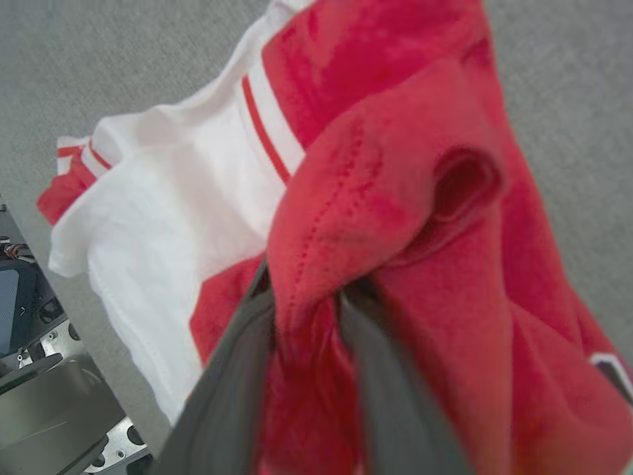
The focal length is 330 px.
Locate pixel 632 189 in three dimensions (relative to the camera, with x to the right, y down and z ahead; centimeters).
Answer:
(9.4, -1.4, 9.6)

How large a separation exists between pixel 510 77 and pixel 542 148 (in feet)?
0.08

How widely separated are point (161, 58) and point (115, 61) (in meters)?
0.03

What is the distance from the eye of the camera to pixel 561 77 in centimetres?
9.7

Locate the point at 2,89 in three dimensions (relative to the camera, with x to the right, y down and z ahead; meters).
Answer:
(-0.172, -0.081, 0.164)

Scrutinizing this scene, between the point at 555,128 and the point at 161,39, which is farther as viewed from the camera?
the point at 161,39

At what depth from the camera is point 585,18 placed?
0.10 metres

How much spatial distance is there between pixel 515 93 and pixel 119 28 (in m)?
0.17

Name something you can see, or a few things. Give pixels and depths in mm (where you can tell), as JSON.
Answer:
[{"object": "grey cushion", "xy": [610, 131], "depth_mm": 96}, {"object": "shirt", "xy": [386, 198]}]

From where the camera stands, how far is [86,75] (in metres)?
0.15

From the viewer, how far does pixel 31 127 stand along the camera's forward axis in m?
0.16

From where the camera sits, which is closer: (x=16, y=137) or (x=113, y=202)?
(x=113, y=202)

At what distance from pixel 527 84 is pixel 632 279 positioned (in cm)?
6.7

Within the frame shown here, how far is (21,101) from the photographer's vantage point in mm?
160

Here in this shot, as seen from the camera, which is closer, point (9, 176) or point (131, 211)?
point (131, 211)

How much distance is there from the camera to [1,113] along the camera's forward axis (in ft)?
0.54

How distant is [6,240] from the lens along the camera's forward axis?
1.183ft

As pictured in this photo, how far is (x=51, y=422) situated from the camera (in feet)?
0.92
